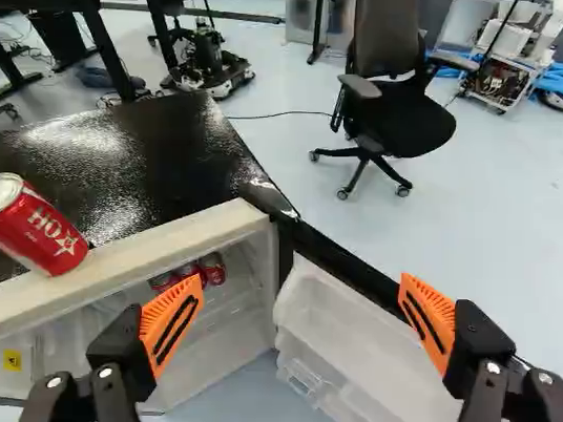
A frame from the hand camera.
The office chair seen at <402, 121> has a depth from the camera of 1.17 metres.
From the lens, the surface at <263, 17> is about 3.79 metres away.
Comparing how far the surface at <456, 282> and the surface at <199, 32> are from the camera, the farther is the surface at <199, 32>.
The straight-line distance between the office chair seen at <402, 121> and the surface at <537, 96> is 2.56 metres.
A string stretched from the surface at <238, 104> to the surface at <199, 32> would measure 0.61 metres.
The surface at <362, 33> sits 1.12 metres from the camera.
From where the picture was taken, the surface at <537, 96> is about 2.42 metres away.
